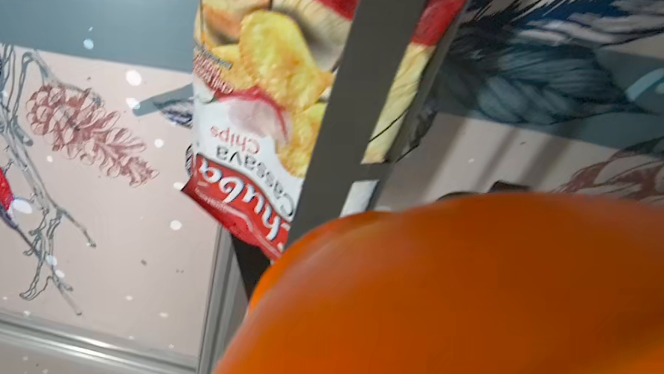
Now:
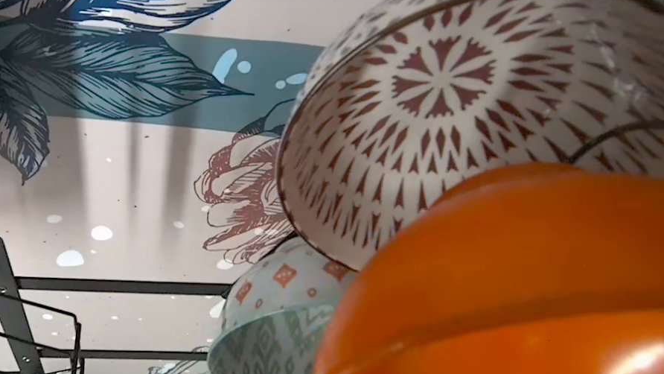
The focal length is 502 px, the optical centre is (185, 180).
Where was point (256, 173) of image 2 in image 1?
[624, 191]
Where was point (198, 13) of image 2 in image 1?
[643, 33]
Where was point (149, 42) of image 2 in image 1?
[578, 55]
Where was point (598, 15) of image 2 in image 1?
out of view
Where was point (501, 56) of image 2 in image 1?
out of view
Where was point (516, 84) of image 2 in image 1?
out of view
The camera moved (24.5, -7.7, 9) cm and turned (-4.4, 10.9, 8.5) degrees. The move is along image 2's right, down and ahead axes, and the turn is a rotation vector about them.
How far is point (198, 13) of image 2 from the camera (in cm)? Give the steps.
Same point in image 1: (643, 33)
Lens distortion: small, but non-square pixels can throw off triangulation
Depth by eye ~ 34.3 cm
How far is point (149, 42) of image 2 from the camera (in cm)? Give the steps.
Same point in image 1: (578, 55)
Lens distortion: small, but non-square pixels can throw off triangulation
Depth by eye ~ 36.0 cm
